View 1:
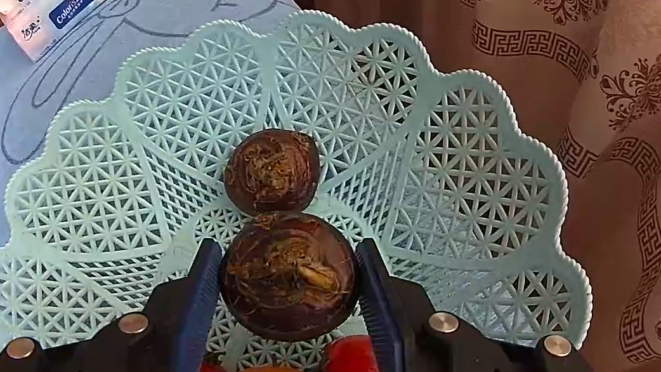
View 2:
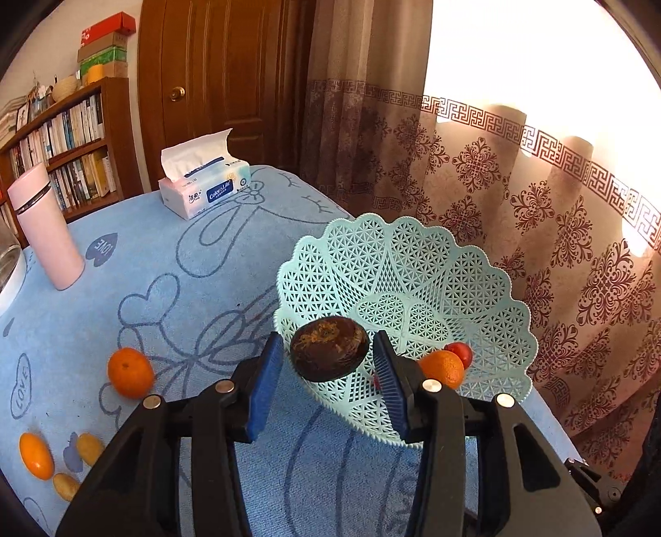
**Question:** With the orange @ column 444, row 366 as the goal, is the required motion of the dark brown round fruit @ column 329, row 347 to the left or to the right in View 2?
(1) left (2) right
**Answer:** 2

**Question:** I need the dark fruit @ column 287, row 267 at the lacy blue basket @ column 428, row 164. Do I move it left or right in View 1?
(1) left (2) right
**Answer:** 2

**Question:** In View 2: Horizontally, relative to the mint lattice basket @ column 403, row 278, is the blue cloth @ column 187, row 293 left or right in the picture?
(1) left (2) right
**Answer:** 1

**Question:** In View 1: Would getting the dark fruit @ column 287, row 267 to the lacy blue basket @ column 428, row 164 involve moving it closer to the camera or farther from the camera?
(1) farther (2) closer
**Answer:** 1

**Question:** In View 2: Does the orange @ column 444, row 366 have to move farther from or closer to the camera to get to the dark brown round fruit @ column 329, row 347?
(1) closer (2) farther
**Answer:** 1

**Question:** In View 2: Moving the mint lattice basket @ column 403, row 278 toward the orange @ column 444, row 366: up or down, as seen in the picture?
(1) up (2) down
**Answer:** 2

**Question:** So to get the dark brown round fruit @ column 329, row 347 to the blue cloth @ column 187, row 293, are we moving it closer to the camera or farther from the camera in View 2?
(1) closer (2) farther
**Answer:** 2

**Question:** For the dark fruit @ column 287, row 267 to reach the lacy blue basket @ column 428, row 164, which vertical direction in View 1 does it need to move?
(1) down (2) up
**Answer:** 2

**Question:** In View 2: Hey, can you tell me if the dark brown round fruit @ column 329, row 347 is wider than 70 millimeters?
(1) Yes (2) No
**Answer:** 2

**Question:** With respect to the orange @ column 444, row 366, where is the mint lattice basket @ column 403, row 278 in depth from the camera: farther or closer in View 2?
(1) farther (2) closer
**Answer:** 1

